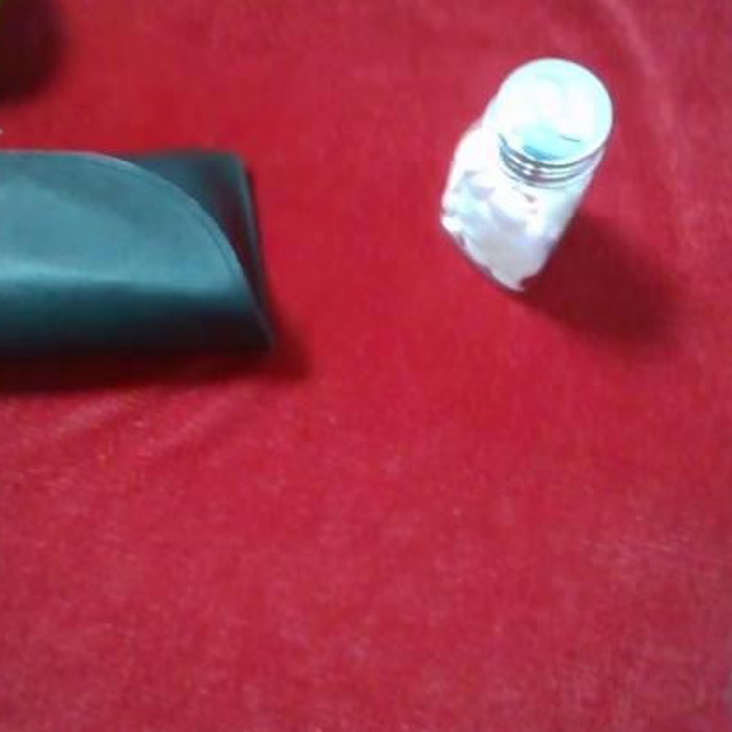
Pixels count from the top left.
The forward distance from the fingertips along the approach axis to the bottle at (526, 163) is 18.5 cm.
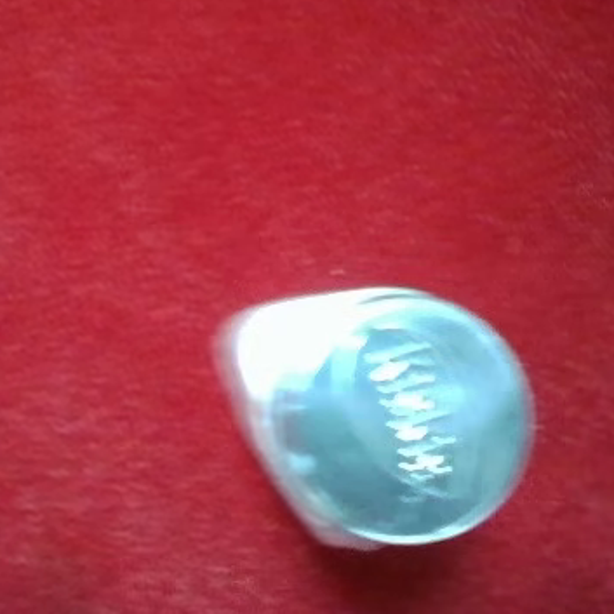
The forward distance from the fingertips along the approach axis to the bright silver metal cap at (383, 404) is 1.4 cm.
